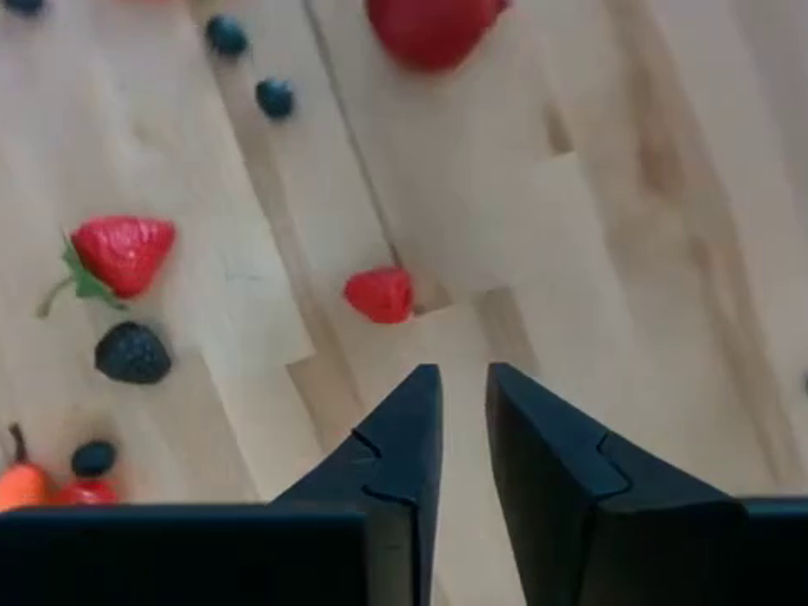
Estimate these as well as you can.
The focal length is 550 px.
Measured in 3D, the distance from the strawberry at pixel <379, 293> to the large red fruit at pixel <431, 31> is 97 mm.
The image puts the large red fruit at pixel <431, 31> at a depth of 195 mm.
For the strawberry at pixel <379, 293>, the width is 26 mm.
